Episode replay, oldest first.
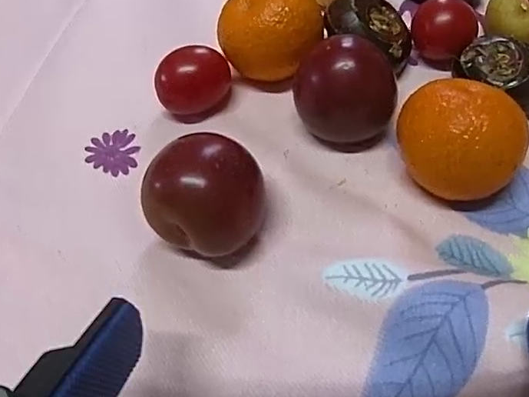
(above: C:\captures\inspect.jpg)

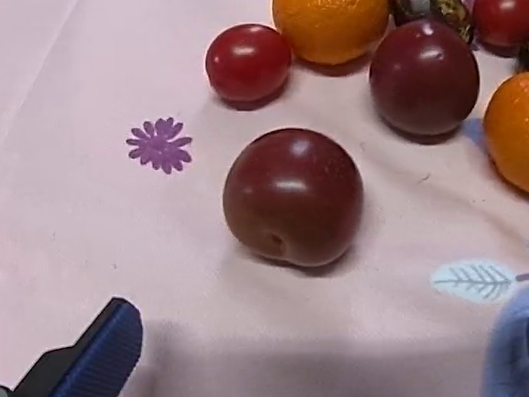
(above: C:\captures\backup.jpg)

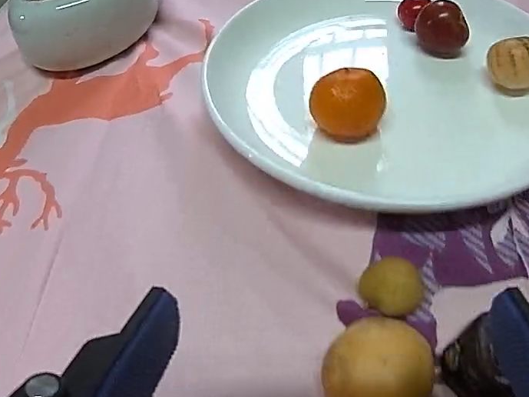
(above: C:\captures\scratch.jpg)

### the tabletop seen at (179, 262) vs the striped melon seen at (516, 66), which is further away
The striped melon.

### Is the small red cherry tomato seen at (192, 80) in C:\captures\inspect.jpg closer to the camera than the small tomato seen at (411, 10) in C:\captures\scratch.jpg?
Yes.

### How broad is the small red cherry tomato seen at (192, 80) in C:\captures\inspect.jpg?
3.3 centimetres.

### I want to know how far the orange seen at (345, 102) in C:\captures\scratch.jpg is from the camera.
26.3 centimetres.

